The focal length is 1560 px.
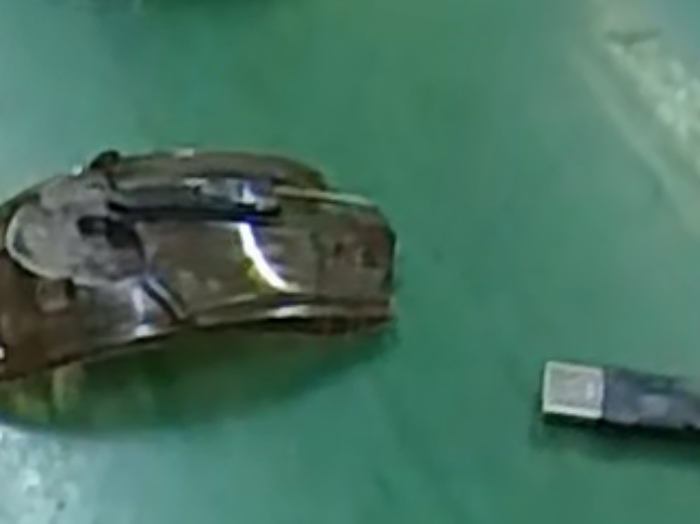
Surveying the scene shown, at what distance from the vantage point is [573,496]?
334 millimetres

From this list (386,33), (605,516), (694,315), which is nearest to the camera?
(605,516)

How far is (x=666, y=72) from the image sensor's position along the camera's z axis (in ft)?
1.466

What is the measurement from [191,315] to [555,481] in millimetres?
87

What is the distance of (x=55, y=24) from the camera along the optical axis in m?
0.443

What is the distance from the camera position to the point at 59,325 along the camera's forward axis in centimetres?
34.0

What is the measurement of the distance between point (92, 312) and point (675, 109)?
182mm

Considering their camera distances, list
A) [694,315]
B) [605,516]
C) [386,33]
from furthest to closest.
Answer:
[386,33]
[694,315]
[605,516]

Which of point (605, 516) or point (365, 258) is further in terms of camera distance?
point (365, 258)

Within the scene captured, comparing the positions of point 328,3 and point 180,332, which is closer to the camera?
point 180,332

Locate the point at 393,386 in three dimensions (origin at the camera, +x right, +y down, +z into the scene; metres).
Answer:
(0.010, 0.029, 0.360)

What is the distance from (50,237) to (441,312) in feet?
0.313

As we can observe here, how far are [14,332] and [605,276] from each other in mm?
141

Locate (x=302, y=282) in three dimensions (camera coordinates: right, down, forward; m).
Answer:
(-0.011, 0.005, 0.354)

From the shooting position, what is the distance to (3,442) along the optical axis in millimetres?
336

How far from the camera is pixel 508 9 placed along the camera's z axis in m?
0.463

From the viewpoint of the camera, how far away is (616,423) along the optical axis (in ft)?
1.135

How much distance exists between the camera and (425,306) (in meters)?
0.378

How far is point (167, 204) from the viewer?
35.4 cm

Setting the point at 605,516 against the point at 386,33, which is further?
the point at 386,33

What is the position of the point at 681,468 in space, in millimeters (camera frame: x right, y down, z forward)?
(73, 46, 344)

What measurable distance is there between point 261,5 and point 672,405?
0.609 ft
